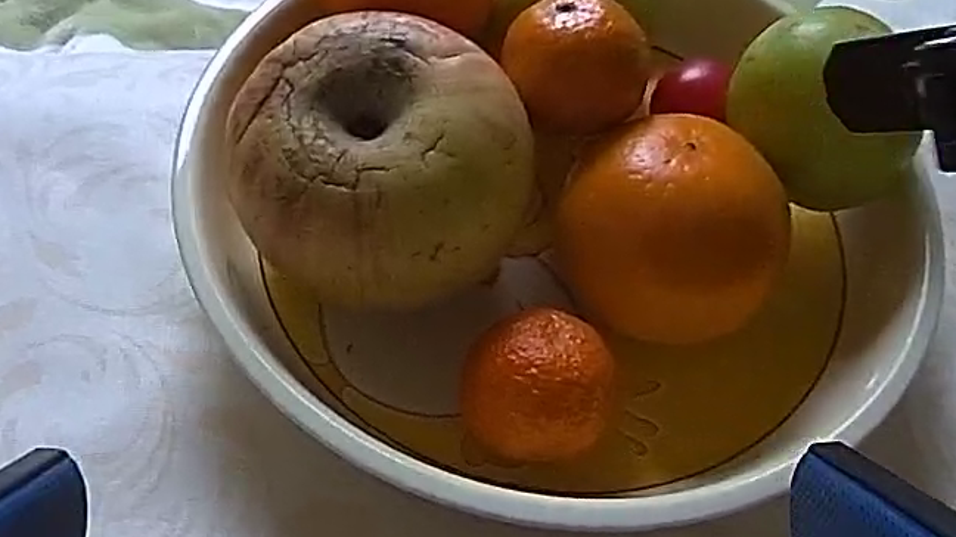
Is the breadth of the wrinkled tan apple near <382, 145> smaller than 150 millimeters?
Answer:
yes
